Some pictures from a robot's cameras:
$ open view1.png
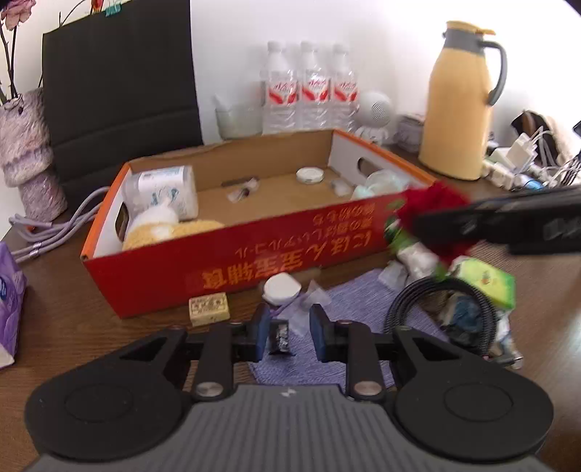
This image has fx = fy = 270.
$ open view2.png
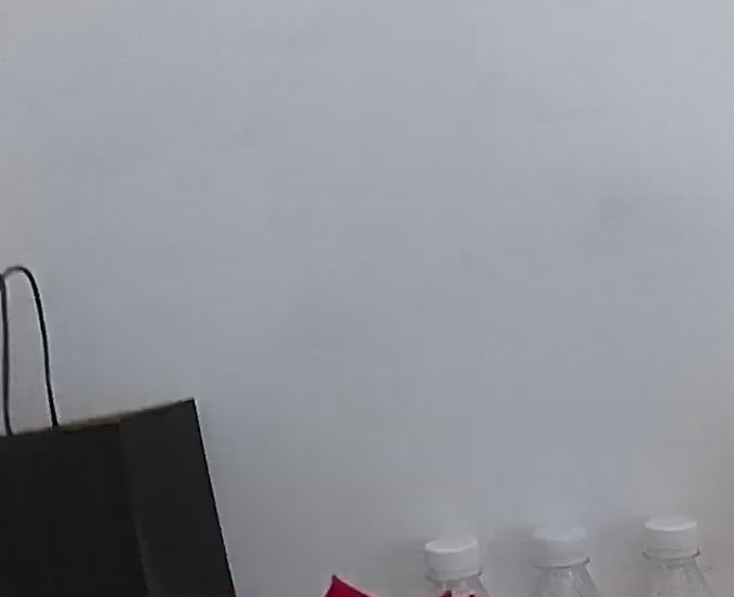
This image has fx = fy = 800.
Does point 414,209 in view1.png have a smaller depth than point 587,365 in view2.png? Yes.
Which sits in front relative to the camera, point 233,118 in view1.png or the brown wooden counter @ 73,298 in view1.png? The brown wooden counter @ 73,298 in view1.png.
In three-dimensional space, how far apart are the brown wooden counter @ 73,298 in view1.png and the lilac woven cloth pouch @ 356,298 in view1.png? 278 mm.
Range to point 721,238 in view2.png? 443 mm.
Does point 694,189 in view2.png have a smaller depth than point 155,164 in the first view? No.
